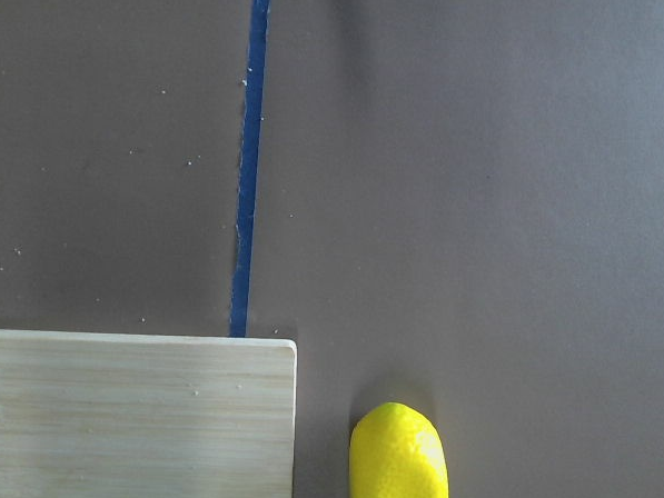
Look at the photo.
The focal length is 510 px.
Looking at this photo, what's the depth of the spot at pixel (x=152, y=460)?
1. 29.4 centimeters
2. 16.4 centimeters
3. 9.2 centimeters
Answer:
1. 29.4 centimeters
Between the spot at pixel (x=467, y=153) and the spot at pixel (x=519, y=332), how far is it?
1. 11.3 centimeters
2. 16.9 centimeters
3. 7.5 centimeters
Answer:
1. 11.3 centimeters
At what distance from the camera does the spot at pixel (x=233, y=122) appear?
1. 61.2 centimeters
2. 14.6 centimeters
3. 125.7 centimeters
4. 29.9 centimeters
Answer:
4. 29.9 centimeters
What's the camera's distance to the spot at pixel (x=338, y=169)?
1. 30.3 centimeters
2. 12.0 centimeters
3. 19.1 centimeters
Answer:
1. 30.3 centimeters
how far away is the spot at pixel (x=545, y=225) from the camera in this shot
1. 56.9 centimeters
2. 31.1 centimeters
Answer:
2. 31.1 centimeters
Tell me how far it is between the spot at pixel (x=233, y=122) and the spot at pixel (x=152, y=460).
1. 20.0 centimeters
2. 65.2 centimeters
3. 11.1 centimeters
4. 36.1 centimeters
Answer:
1. 20.0 centimeters
Could you tell me how far apart the spot at pixel (x=338, y=169) and the spot at pixel (x=564, y=368) really are?
1. 72.8 centimeters
2. 18.3 centimeters
3. 46.0 centimeters
4. 29.0 centimeters
Answer:
2. 18.3 centimeters
